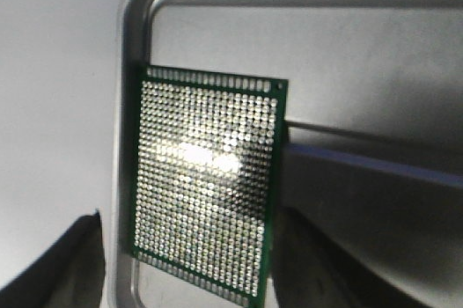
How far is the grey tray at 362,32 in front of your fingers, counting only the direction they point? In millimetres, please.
~24mm
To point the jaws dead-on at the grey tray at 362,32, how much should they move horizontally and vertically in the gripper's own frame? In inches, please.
1.9in right, 2.1in up
